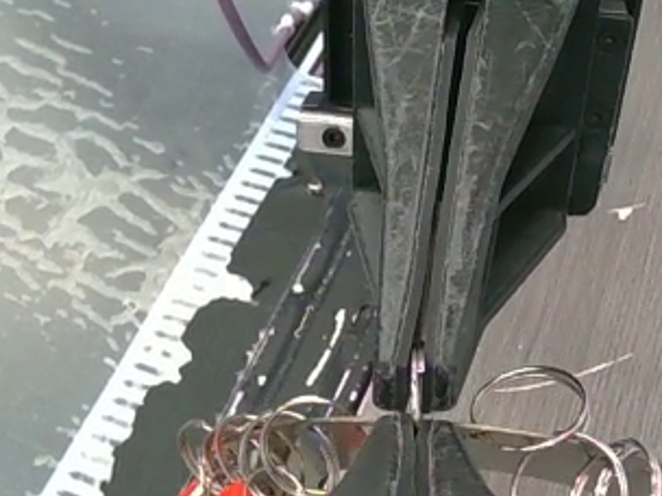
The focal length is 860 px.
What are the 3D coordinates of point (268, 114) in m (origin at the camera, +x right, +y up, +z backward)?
(-0.038, 0.084, -0.565)

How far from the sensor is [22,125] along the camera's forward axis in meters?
0.576

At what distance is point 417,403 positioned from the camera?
0.147 metres

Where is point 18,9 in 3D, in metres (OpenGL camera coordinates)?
(-0.214, 0.163, -0.638)

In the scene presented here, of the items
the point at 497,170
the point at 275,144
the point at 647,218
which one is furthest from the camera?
the point at 275,144

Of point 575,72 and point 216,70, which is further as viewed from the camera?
point 216,70

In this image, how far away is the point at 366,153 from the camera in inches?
8.01

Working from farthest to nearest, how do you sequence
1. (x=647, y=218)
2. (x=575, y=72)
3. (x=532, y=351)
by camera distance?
1. (x=647, y=218)
2. (x=532, y=351)
3. (x=575, y=72)

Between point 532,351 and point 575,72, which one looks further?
point 532,351

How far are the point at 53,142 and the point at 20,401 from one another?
17.8cm

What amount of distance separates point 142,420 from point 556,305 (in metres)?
0.232

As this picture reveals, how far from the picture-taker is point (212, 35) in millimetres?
608

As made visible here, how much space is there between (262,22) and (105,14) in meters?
0.109

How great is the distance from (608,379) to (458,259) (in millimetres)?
326

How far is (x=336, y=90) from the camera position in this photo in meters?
0.219

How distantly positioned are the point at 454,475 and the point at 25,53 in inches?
22.48

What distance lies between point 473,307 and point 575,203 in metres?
0.069

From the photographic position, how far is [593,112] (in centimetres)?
19.4

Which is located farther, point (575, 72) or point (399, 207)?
point (575, 72)

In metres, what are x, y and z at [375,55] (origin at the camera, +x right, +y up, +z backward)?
(0.009, 0.035, -0.161)

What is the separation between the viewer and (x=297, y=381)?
45.8cm

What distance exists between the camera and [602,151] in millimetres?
199

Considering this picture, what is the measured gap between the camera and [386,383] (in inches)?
5.79
